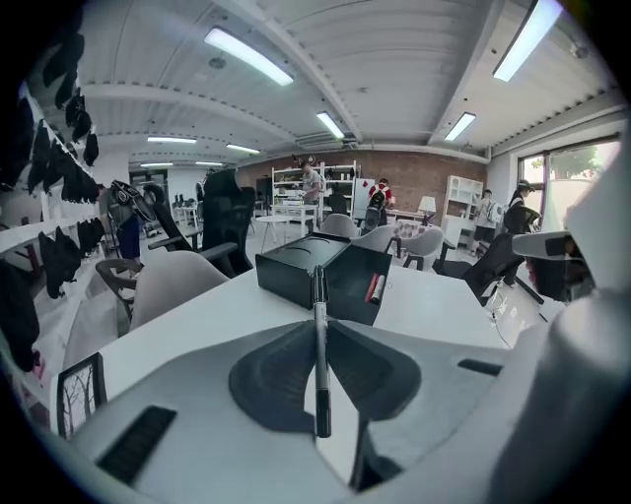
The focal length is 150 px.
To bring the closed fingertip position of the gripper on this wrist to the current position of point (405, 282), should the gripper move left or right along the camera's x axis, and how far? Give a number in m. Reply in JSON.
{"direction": "right", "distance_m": 0.226}

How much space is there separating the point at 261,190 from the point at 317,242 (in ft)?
16.814

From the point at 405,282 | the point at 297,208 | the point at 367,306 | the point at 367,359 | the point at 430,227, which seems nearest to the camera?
the point at 367,359

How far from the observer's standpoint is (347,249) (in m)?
0.442

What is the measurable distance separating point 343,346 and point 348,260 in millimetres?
372

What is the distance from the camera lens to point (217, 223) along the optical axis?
0.898m

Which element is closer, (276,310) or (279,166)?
(276,310)

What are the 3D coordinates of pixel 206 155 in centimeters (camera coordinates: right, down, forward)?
(-385.9, -325.5, 391.7)

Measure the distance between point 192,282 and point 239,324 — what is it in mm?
386

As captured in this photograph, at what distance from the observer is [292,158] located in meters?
4.391

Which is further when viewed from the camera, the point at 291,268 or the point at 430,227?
the point at 430,227

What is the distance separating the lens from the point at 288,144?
13.199 ft

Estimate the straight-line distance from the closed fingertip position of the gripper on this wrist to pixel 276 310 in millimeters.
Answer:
179

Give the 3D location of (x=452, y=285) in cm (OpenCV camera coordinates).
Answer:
(38.0, 10.7, 33.0)

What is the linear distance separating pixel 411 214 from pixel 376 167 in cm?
167.9

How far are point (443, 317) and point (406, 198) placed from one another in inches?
176.84

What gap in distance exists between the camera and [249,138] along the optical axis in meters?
3.507

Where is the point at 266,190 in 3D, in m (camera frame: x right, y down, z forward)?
(-1.725, -1.965, 4.669)

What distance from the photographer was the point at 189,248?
0.918 metres

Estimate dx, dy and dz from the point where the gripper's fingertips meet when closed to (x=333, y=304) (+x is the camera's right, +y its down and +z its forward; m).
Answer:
(0.018, 0.039, 0.124)

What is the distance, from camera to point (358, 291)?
336 millimetres

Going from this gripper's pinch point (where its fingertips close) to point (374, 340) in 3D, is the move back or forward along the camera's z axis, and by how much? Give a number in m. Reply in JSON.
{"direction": "back", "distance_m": 0.046}

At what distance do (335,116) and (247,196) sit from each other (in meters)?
3.322

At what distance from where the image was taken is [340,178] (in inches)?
158.31

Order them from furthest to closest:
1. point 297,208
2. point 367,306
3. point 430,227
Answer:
point 297,208 → point 430,227 → point 367,306

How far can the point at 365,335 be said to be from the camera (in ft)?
0.231

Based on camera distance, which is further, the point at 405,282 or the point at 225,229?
the point at 225,229
